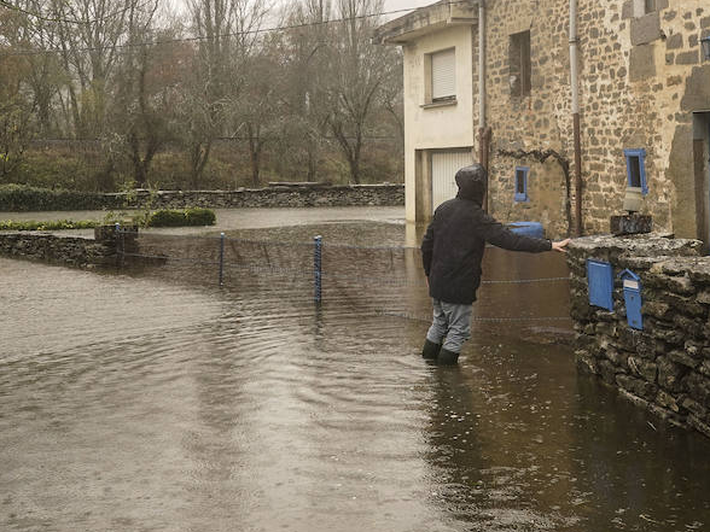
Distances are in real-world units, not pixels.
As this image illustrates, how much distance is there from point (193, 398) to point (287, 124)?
3682 cm

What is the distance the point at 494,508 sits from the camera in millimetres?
5130

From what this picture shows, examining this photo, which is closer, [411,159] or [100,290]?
[100,290]

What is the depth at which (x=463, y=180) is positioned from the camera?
8.25m

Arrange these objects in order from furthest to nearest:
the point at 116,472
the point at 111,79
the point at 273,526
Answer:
the point at 111,79 > the point at 116,472 > the point at 273,526

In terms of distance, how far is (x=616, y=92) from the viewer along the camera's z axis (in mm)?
15424

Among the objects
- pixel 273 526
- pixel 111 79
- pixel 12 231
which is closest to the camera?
pixel 273 526

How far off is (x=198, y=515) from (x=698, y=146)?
10618mm

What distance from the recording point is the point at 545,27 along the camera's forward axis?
57.4 feet

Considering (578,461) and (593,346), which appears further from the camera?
(593,346)

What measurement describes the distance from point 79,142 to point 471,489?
120 ft

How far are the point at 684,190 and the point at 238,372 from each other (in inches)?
316

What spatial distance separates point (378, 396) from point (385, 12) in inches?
963

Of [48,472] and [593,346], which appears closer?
[48,472]

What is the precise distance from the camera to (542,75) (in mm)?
17630

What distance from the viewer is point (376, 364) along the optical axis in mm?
8770

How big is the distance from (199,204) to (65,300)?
2398cm

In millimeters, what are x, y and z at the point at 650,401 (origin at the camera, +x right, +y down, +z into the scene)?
(2046, 935, 6853)

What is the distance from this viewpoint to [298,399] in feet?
24.8

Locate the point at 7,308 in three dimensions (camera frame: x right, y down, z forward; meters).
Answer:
(-4.43, 0.52, 13.59)

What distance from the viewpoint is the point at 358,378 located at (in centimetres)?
825

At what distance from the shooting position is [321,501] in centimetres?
532

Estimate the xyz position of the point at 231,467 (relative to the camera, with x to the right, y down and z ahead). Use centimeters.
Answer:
(-69, 115, 598)
